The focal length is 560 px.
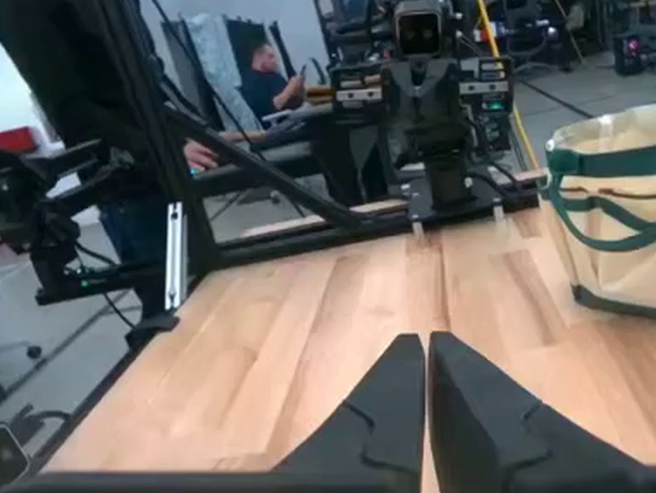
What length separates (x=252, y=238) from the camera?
0.858m

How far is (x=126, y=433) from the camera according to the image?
1.546ft

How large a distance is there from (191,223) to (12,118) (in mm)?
5126

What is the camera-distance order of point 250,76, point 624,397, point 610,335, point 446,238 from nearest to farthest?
1. point 624,397
2. point 610,335
3. point 446,238
4. point 250,76

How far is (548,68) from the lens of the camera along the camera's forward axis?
6017 mm

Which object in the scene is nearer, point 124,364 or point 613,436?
point 613,436

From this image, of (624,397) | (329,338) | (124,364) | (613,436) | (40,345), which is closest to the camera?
(613,436)

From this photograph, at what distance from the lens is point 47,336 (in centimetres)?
335.7

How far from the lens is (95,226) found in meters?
0.938

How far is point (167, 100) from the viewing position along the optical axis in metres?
0.750

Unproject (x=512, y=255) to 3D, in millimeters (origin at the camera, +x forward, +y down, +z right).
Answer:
(597, 10, 203)

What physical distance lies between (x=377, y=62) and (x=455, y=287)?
0.240 meters

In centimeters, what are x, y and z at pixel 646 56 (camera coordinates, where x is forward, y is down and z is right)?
(541.0, -192.9, 322.8)

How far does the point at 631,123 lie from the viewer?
444 mm

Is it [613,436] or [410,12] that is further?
[410,12]

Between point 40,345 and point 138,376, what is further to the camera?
point 40,345

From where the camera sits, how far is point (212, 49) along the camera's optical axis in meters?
5.139

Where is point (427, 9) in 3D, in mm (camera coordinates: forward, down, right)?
(550, -234, 100)

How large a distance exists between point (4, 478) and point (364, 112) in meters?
0.445

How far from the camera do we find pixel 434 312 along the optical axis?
52.2cm

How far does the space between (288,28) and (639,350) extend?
5.343m

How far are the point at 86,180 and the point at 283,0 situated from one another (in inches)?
186.66

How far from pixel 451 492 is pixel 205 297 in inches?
26.37
